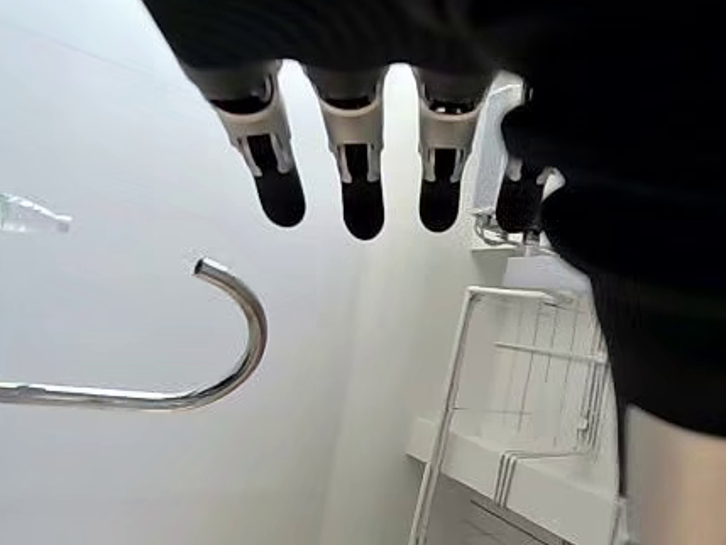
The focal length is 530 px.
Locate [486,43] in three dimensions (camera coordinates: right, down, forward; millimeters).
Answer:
(15, -27, 64)

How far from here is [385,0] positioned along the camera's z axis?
7.1cm

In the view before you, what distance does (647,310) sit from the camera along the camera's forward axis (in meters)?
0.060

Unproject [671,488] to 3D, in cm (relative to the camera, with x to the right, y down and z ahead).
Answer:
(4.7, 3.3, 7.1)

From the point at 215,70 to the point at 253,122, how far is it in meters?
0.043

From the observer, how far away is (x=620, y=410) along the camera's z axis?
0.077 metres

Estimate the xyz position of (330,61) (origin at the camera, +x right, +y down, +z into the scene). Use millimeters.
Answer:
(-5, -34, 91)

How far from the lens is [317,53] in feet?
0.291

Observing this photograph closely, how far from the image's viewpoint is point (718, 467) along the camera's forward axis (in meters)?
0.065

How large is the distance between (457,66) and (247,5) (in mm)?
32

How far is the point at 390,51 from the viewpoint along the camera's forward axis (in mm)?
85

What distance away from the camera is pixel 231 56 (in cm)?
9.5

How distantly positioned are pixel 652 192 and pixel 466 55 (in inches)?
1.50

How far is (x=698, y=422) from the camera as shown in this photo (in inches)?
2.48

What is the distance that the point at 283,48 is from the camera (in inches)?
3.52
